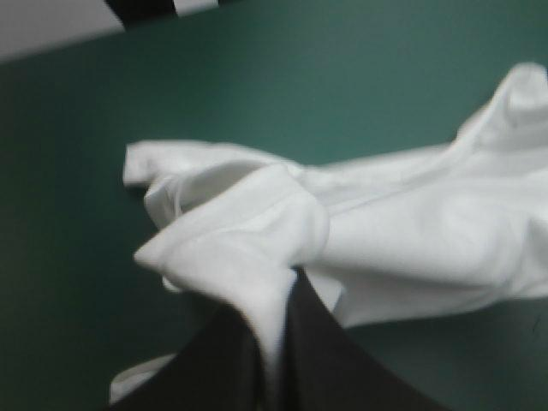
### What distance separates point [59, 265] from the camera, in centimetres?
43.8

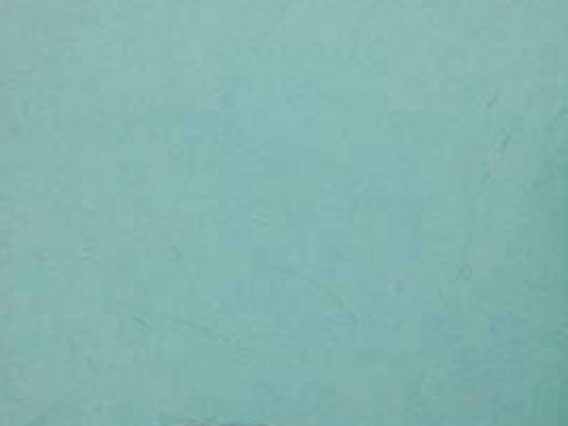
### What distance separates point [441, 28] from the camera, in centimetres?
45.9

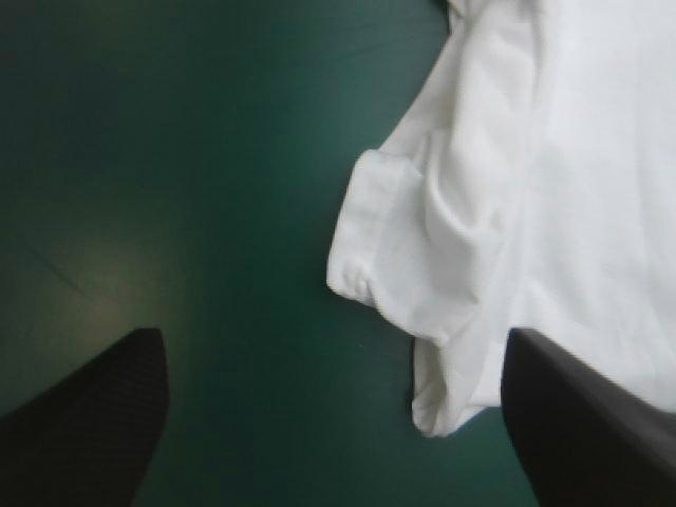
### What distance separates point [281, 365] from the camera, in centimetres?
26.2

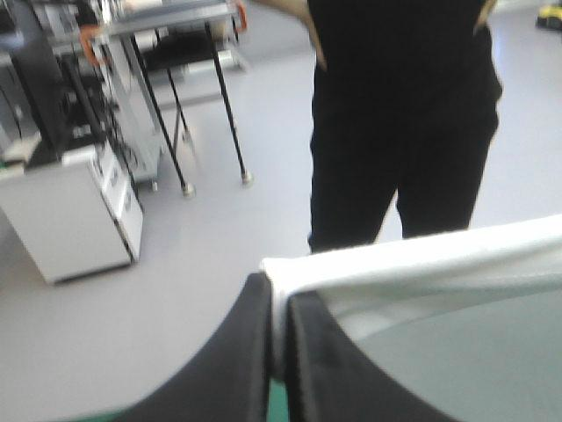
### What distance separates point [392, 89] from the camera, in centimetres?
71.2

